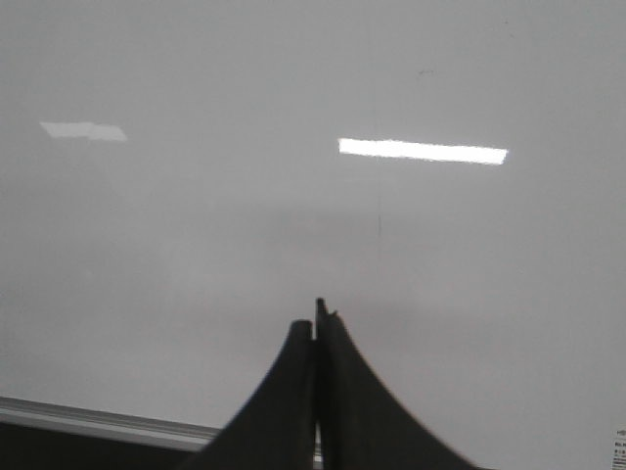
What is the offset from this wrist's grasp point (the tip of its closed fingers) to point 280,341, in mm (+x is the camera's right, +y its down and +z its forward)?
(-22, 45, 198)

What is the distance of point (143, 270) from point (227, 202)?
0.074 meters

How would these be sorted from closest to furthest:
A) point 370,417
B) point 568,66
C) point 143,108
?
point 370,417 → point 568,66 → point 143,108

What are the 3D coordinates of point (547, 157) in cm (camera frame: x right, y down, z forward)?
(13.9, -3.9, 28.5)

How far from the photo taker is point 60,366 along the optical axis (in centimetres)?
33.8

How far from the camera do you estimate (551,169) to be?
0.285 metres

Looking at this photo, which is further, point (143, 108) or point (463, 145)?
point (143, 108)

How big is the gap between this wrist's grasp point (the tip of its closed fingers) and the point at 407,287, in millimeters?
191

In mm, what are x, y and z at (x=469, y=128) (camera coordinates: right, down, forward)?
(96, -57, 291)

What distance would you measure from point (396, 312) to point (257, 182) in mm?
120

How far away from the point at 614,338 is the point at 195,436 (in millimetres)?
280

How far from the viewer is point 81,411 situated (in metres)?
0.348

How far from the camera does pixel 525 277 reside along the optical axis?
0.289 m

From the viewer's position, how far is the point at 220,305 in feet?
1.038

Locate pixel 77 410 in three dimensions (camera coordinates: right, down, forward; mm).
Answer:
(-166, 134, 348)

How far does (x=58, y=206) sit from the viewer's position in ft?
1.082

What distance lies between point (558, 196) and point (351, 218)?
122 millimetres

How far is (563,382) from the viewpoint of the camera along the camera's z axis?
0.293 meters

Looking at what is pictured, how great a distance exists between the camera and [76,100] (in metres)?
0.327

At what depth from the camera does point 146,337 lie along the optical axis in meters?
0.325

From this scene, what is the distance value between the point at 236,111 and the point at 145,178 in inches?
2.97

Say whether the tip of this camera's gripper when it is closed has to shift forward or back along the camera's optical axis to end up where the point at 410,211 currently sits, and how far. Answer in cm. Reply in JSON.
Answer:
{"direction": "forward", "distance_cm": 18.0}

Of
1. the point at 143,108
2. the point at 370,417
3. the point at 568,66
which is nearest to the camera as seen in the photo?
the point at 370,417

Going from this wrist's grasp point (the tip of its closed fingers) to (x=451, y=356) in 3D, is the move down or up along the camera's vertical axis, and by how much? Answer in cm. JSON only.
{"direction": "down", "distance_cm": 5.0}

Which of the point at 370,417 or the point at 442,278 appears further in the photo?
the point at 442,278

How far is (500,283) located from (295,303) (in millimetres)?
126

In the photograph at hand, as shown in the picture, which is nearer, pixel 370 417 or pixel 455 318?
pixel 370 417
